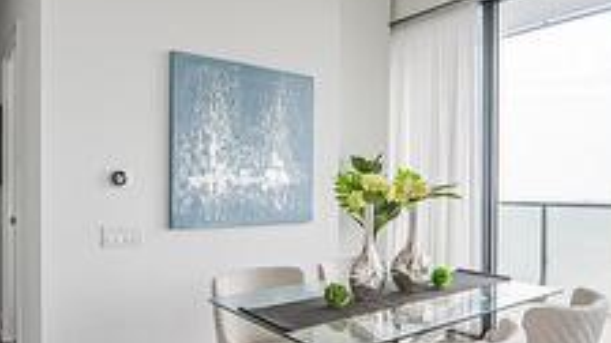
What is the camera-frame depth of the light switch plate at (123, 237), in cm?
274.0
